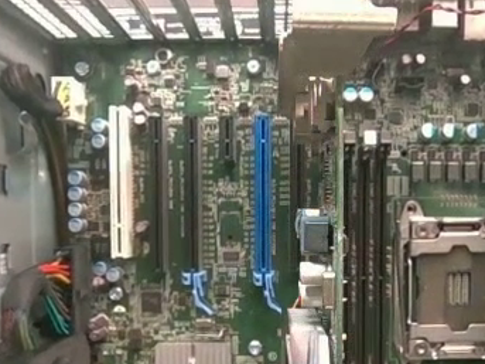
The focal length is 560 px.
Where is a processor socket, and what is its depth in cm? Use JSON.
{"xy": [454, 268], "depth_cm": 32.9}
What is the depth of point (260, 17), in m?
0.284
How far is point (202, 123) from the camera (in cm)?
32.6
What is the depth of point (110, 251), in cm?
31.7
